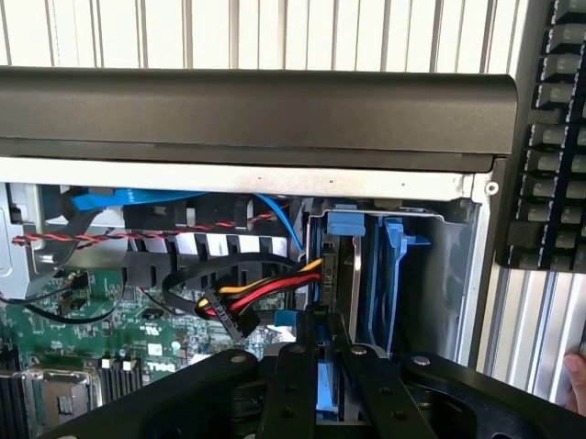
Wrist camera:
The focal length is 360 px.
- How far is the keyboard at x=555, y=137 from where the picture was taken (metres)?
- The camera is 0.259 m from the keyboard at x=555, y=137.
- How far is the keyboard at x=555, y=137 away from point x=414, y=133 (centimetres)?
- That's roughly 19.1 cm.
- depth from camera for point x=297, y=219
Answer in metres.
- 0.217 m or so.
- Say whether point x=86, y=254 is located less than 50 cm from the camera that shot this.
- Yep.
